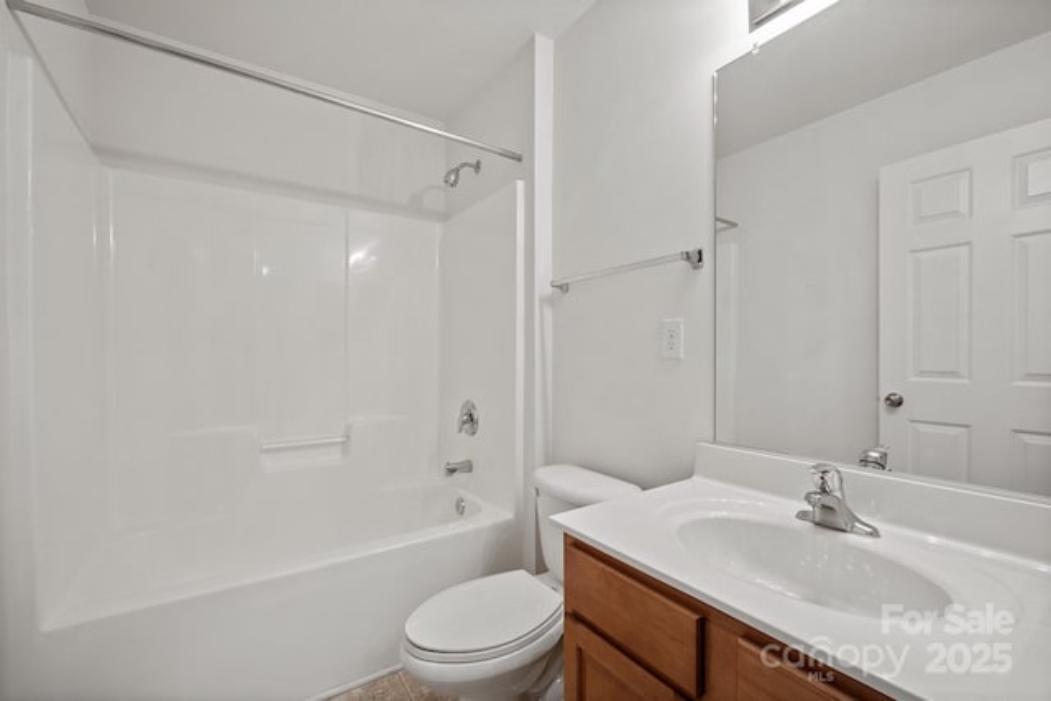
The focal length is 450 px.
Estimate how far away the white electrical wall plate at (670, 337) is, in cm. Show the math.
Endpoints: (671, 318), (671, 359)
Actual span ≈ 12.5 cm
Apparent span = 359 - 318 = 41 px
Distance from the camera = focal length · actual span / apparent span = 450 · 12.5 / 41 = 137.2 cm
